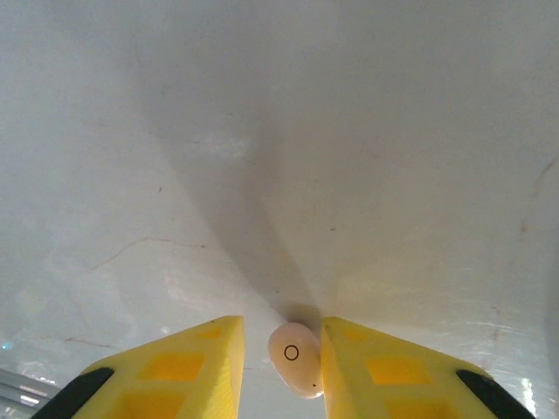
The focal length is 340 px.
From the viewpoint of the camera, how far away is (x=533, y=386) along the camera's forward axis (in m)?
0.093

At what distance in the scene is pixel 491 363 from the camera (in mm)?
92

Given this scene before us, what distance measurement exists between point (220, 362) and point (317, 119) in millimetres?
51

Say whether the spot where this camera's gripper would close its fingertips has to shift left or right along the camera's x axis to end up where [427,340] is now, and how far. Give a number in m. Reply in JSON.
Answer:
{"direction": "right", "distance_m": 0.040}

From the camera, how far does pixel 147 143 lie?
0.080 metres

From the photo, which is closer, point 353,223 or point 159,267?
point 353,223

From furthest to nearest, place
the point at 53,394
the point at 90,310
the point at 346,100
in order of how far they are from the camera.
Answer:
the point at 53,394 → the point at 90,310 → the point at 346,100

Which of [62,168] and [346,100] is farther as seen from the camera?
[62,168]

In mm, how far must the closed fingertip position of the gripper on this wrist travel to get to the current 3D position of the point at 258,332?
22

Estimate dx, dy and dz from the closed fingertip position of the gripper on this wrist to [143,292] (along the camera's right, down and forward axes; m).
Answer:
(-0.048, -0.005, 0.024)

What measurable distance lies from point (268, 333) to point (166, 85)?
81 mm

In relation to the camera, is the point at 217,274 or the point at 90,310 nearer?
the point at 217,274

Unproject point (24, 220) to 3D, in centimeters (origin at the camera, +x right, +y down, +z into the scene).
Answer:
(-8.4, 0.4, 11.3)

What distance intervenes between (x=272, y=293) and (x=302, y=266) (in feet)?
0.053

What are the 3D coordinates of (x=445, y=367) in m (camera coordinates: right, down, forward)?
(0.032, 0.030, 0.064)

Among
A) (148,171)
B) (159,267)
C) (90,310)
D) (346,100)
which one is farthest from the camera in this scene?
(90,310)

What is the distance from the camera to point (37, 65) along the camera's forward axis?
0.248 feet

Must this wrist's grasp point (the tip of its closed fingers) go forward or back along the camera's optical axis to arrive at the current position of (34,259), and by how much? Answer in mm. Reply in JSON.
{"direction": "forward", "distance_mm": 32}

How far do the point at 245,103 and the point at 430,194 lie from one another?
41mm

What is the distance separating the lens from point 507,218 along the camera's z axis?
67 mm

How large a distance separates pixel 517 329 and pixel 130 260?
0.110 m

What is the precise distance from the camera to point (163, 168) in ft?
0.273

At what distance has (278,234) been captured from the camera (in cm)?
8.6

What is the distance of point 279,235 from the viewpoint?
0.086 metres

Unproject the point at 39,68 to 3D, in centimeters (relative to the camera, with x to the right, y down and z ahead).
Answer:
(-5.3, -3.1, 7.6)

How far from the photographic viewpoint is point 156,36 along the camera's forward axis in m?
0.065
